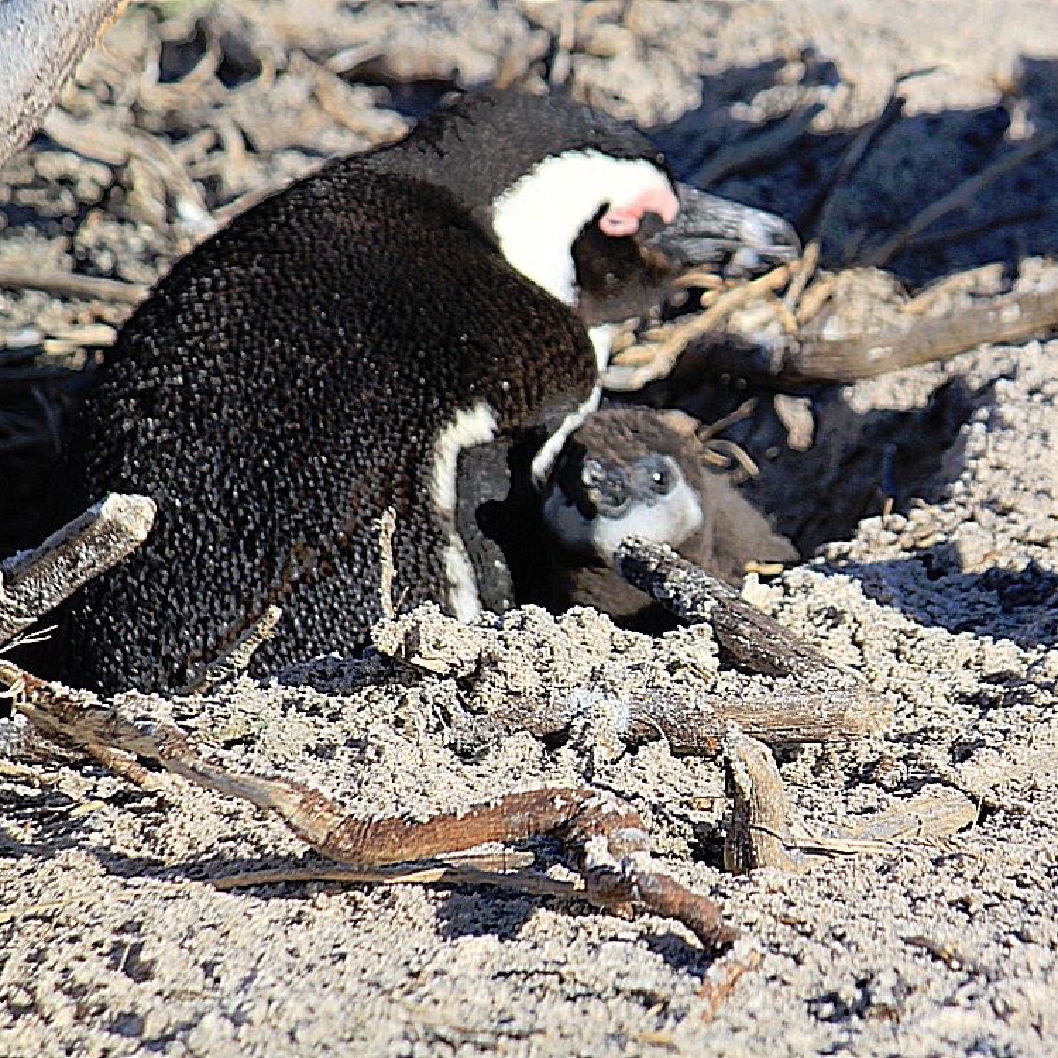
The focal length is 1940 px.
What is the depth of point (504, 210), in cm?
125.6
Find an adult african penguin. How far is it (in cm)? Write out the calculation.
Pixel: (357, 378)
Endpoints: (58, 665), (631, 130)
Size in pixels = √((631 − 58)² + (665 − 130)²) = 784 px
Physical size ≈ 43.9 cm
Depth = focal length × physical size / size in pixels = 1940 × 43.9 / 784 = 108.6 cm
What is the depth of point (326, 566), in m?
1.038
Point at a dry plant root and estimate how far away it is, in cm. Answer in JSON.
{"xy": [395, 841], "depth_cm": 81.9}
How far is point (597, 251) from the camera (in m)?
1.351
